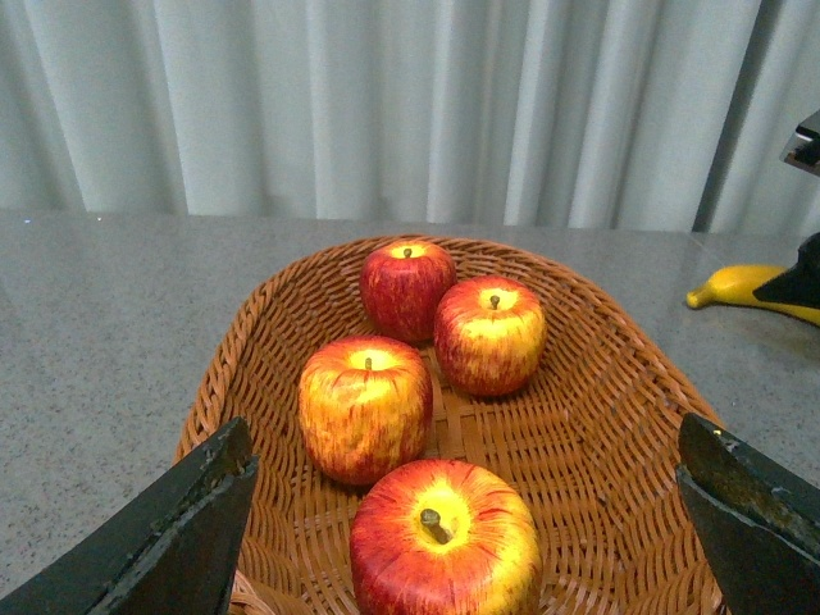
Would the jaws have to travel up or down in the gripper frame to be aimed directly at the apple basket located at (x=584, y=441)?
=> Down
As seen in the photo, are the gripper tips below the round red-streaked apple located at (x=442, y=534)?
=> No
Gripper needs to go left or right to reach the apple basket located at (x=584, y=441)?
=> Right
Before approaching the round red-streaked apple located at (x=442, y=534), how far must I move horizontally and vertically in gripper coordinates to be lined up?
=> Right: 0.2 cm, then down: 8.0 cm
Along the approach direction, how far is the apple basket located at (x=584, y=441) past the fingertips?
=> 14.1 cm
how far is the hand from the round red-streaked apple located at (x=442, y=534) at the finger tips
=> 8.7 cm
